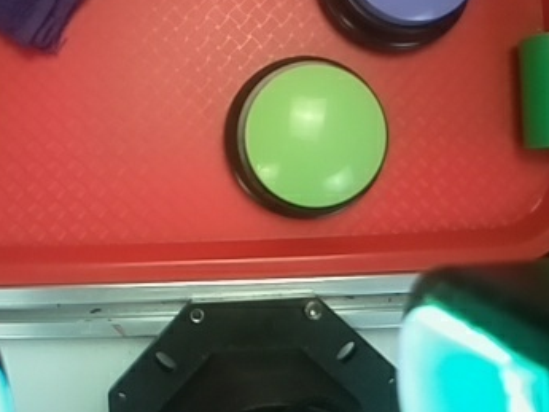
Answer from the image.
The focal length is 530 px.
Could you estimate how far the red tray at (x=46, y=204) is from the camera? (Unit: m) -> 0.274 metres
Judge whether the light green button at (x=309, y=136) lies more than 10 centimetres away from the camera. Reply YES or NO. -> YES
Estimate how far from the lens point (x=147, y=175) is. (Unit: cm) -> 28.2 centimetres
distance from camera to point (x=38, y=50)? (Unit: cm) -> 27.1 centimetres
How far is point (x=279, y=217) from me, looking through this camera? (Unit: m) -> 0.293 metres
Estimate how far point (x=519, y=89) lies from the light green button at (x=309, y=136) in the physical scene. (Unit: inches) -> 5.4 inches
